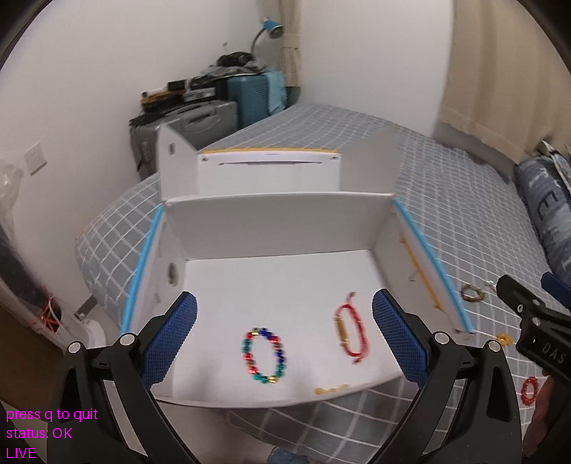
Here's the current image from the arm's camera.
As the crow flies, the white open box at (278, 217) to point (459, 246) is 45.9 centimetres.
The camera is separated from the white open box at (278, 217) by 30.2 centimetres.
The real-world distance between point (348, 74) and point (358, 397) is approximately 136.3 centimetres.
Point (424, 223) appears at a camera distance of 47.0 centimetres.
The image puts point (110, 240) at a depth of 35.5 centimetres.
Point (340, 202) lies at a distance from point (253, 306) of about 18.9 centimetres.
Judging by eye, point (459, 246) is 41.4 centimetres from the camera.
